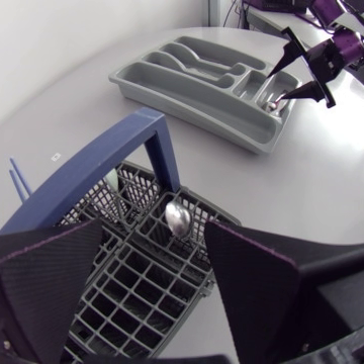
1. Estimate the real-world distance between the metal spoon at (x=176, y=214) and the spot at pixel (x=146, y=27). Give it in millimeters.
approx 916 mm
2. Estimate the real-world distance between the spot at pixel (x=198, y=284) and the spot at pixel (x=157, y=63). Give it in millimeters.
approx 512 mm
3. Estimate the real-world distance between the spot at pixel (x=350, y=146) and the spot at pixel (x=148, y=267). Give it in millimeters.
approx 459 mm
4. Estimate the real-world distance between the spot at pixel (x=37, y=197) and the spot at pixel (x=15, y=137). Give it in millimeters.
approx 483 mm
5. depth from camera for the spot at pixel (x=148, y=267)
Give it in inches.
I'd estimate 6.3 in.
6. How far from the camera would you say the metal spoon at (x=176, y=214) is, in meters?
Depth: 0.161 m.
